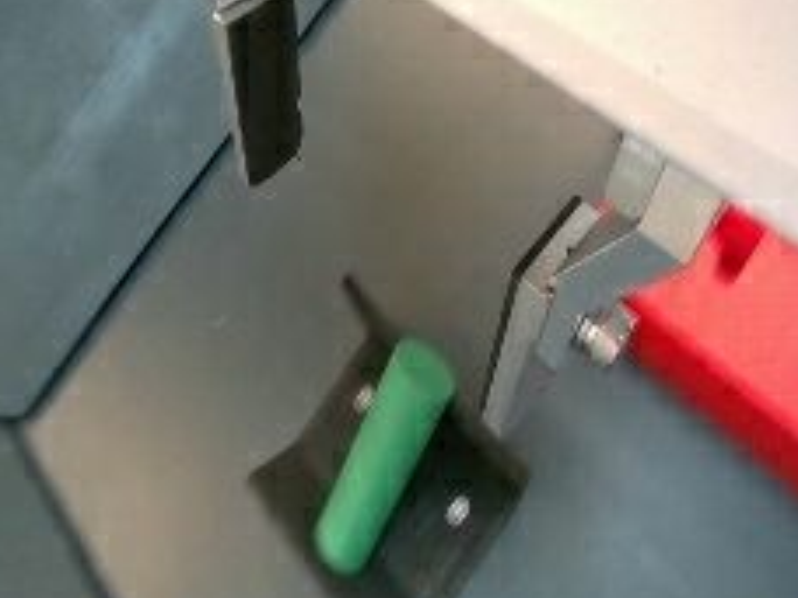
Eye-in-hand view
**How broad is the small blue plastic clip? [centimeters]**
not in this picture

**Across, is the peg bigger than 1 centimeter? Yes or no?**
yes

